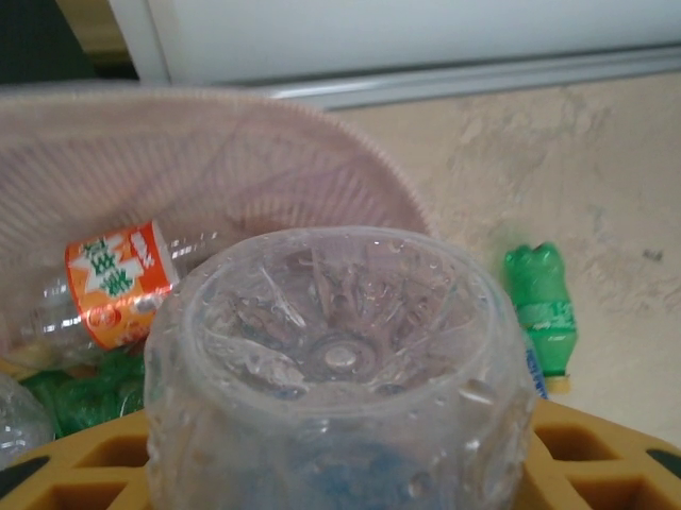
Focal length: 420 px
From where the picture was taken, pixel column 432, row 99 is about 55.7cm away.
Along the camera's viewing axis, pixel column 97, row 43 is 46.5cm out.
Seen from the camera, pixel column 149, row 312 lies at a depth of 20.4cm.
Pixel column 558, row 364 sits 42.7cm from the camera.
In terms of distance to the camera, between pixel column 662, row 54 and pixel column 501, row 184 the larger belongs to pixel column 662, row 54.
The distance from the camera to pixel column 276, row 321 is 9.6cm.
